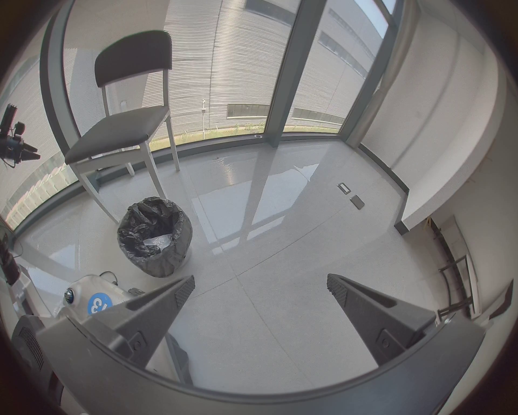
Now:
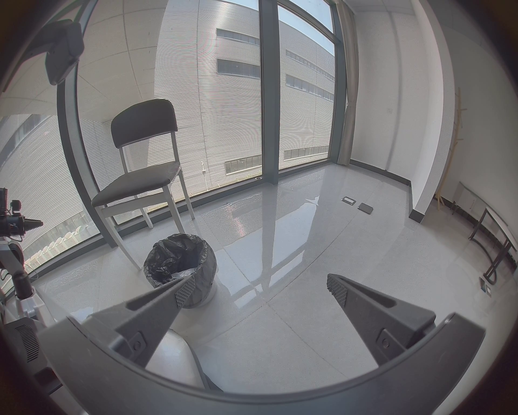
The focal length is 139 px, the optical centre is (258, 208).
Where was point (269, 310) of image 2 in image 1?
[237, 282]
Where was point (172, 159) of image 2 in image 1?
[161, 102]
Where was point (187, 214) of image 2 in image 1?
[172, 164]
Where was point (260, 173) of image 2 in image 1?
[262, 129]
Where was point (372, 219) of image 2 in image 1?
[360, 215]
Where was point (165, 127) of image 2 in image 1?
[158, 65]
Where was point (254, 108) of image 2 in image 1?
[276, 55]
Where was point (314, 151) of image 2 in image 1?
[326, 118]
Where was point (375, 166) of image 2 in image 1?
[382, 160]
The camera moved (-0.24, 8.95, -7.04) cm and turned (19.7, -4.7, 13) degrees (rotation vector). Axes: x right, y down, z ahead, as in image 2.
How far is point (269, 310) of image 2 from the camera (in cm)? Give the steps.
In image 1: (237, 282)
Lens distortion: too large to triangulate
Depth ≈ 49.2 cm
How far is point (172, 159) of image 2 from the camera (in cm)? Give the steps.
In image 1: (161, 102)
Lens distortion: too large to triangulate
Depth ≈ 84.5 cm
